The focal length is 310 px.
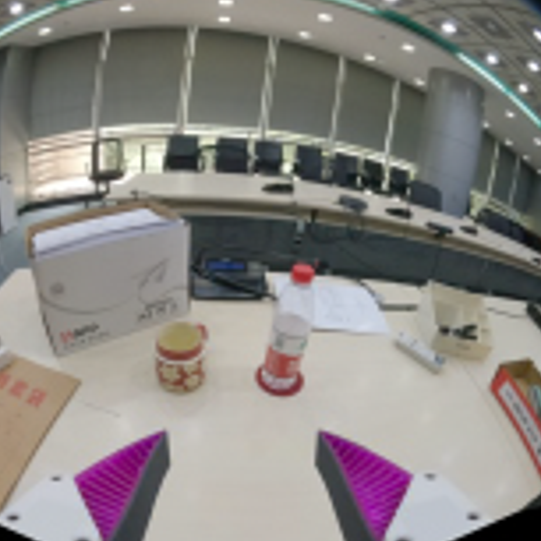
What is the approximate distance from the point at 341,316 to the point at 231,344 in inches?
11.69

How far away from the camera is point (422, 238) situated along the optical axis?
6.861ft

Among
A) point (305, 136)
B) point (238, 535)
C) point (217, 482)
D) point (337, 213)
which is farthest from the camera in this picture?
point (305, 136)

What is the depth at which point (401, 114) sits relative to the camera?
5315mm

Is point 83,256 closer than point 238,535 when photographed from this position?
No

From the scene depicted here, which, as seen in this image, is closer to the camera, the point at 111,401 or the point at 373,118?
the point at 111,401

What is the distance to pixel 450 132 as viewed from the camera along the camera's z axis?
3635 millimetres

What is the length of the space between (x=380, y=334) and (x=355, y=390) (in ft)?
0.749

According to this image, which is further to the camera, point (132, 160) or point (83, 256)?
point (132, 160)

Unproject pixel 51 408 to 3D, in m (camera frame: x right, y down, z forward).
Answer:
(-0.360, 0.213, 0.374)

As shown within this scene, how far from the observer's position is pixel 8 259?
2370 mm

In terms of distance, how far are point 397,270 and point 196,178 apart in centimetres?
177.9

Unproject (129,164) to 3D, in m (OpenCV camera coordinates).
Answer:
(-2.163, -1.761, 4.325)

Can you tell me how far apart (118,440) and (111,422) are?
0.121 ft

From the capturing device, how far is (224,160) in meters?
4.330

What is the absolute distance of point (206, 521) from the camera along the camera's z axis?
28.3 centimetres

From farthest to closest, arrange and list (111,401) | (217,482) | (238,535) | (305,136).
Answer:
(305,136) → (111,401) → (217,482) → (238,535)

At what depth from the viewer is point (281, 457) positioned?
1.293 ft

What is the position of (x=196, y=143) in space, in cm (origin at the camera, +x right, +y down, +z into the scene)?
(-106.0, -195.2, 428.2)

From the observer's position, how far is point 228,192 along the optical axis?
1.888 meters

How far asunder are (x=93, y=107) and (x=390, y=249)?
4.503 meters

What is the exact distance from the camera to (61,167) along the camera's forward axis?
3864 mm

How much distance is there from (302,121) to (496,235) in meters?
3.624
